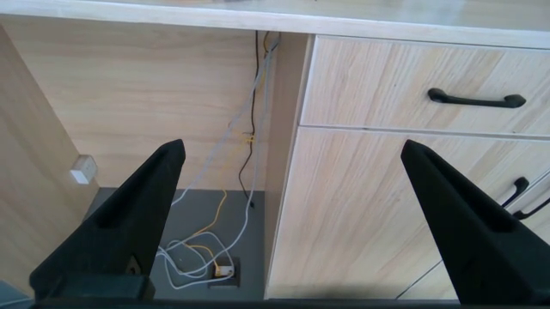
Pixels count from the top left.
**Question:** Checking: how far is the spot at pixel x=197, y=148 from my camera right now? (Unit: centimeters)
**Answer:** Roughly 113.0 cm

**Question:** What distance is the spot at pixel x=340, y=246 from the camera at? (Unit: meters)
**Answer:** Roughly 0.689 m

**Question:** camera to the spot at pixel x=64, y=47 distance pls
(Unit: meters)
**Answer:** Roughly 0.833 m

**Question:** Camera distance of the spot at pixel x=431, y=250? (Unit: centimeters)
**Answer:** Roughly 70.0 cm

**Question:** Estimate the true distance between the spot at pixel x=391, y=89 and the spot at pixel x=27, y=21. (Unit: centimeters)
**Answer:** Roughly 95.7 cm

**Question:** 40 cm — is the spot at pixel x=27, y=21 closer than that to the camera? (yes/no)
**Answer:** No

